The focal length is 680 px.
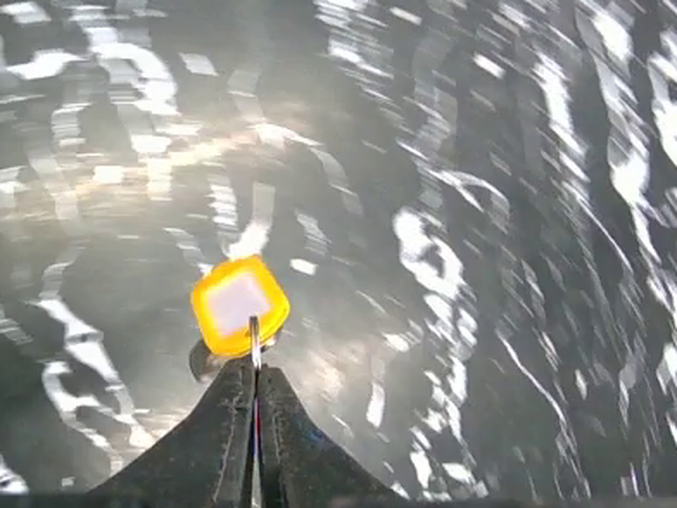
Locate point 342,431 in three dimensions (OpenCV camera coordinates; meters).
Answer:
(0.002, 0.079, 0.301)

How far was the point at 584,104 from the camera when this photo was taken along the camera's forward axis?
36.4cm

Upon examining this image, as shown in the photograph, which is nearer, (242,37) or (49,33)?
(49,33)

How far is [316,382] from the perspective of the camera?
29.7cm

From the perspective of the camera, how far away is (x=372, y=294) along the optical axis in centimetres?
31.0

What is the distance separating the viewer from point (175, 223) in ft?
0.899

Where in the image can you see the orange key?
(240,301)

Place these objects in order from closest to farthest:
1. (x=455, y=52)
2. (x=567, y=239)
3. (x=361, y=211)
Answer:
(x=361, y=211) → (x=455, y=52) → (x=567, y=239)

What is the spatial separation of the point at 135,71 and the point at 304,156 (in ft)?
0.260

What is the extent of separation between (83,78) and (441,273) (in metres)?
0.179

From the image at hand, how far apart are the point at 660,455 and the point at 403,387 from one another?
0.165 meters

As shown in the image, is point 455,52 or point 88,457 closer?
point 88,457

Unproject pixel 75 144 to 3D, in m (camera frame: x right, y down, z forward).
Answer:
(-0.103, -0.043, 0.259)

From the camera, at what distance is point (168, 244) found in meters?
0.273

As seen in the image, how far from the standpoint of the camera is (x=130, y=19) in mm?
270

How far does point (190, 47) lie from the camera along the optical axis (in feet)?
0.919

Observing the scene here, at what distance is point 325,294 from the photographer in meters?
0.301

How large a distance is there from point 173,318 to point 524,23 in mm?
224
